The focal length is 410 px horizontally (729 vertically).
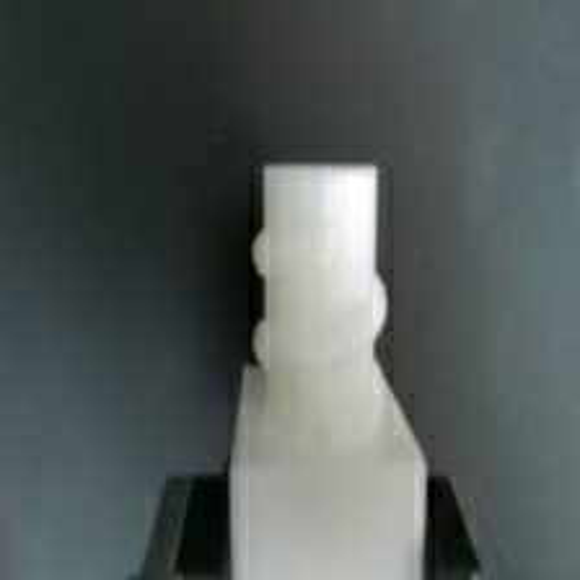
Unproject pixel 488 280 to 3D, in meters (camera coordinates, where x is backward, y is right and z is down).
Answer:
(-0.106, 0.050, -0.001)

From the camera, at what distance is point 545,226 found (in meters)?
0.107

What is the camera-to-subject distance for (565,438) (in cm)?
11.7

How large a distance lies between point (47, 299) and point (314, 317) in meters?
0.062

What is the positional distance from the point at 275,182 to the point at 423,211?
0.050m

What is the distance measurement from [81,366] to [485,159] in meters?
0.100

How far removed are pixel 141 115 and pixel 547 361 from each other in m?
0.110

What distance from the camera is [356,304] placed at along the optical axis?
0.065m

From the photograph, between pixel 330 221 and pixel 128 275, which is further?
pixel 128 275

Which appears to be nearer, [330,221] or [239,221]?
[330,221]

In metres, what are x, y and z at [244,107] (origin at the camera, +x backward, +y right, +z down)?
(-0.091, -0.011, -0.022)

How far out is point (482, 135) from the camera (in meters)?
0.100

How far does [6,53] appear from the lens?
8.2cm

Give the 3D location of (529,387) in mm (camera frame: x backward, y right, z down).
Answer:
(-113, 65, 16)

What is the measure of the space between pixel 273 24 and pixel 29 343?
66 mm

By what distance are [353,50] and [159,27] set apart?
42mm

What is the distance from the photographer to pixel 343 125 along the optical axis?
0.095 metres

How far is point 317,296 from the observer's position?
0.210ft

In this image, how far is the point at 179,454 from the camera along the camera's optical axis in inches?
3.90

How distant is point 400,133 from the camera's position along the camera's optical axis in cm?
9.7

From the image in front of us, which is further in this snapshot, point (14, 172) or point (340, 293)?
point (14, 172)
